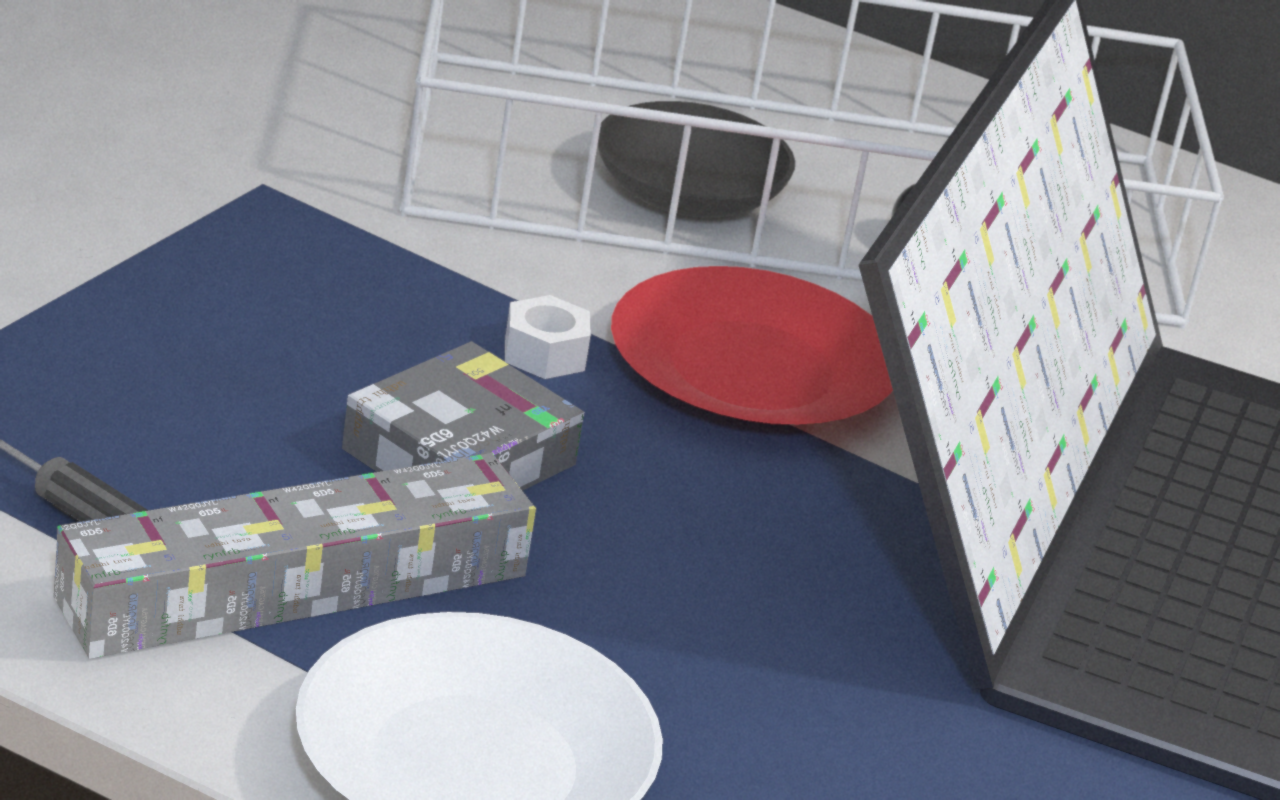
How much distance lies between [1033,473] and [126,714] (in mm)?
416

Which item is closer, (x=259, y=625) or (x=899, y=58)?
(x=259, y=625)

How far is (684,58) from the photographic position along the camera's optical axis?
1.816 m

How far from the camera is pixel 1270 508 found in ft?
4.846

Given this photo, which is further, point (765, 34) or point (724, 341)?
point (765, 34)

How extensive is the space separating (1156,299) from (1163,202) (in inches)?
3.66

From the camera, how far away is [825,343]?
1556 millimetres

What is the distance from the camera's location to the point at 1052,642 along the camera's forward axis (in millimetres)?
1361

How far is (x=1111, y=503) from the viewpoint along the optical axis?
1462 mm

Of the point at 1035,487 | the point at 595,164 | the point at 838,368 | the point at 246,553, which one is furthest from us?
the point at 595,164

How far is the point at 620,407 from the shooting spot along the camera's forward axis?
4.893 ft

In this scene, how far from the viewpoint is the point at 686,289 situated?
5.141 feet

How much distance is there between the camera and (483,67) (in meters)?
1.765

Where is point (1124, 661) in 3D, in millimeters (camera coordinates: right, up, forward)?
(208, -112, 1357)

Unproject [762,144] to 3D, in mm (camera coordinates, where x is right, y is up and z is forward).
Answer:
(66, 137, 1699)

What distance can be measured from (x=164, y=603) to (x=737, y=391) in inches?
13.61

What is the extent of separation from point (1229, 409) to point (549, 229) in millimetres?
354

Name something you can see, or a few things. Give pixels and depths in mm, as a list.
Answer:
- bowl (710,163): 1703 mm
- plate (475,714): 1275 mm
